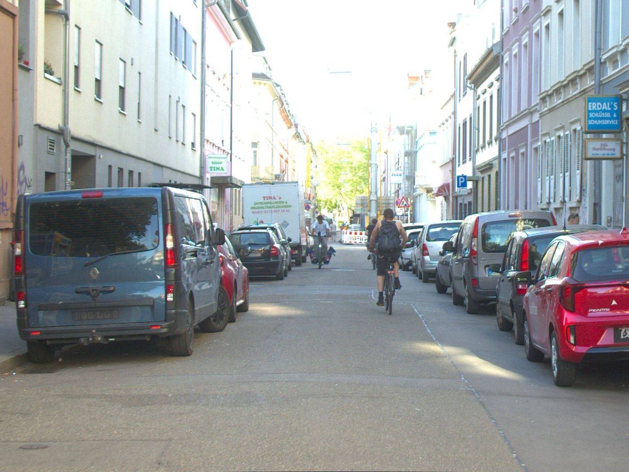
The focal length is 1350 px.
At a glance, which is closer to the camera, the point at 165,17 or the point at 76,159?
the point at 76,159

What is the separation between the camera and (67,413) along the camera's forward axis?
1060 centimetres

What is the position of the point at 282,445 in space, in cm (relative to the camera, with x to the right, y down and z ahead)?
(-21, 140, 906)

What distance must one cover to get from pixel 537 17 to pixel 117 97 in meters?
17.0

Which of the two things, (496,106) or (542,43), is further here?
(496,106)

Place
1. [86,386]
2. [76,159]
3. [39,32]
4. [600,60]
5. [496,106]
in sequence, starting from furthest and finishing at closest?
[496,106] > [600,60] > [76,159] > [39,32] > [86,386]

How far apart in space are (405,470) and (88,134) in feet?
74.5

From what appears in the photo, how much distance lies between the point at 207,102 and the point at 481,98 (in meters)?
16.3

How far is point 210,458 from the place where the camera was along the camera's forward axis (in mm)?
8501

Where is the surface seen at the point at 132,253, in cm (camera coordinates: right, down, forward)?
(-199, 19, 1471)

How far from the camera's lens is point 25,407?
1100cm

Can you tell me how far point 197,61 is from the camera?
166 ft

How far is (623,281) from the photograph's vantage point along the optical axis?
12.8 meters

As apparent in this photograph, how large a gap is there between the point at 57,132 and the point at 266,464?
63.2 ft

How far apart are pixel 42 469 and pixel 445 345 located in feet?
31.9

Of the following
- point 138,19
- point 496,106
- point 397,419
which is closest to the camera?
point 397,419

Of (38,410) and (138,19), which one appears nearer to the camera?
(38,410)

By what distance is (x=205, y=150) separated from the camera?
53.2 meters

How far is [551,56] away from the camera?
4237 cm

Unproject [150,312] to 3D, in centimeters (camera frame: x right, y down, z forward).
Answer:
(-179, 83, 1470)

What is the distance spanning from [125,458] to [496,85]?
5122 cm

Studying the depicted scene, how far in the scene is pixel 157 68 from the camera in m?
40.0

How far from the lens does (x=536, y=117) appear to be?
43.8 m
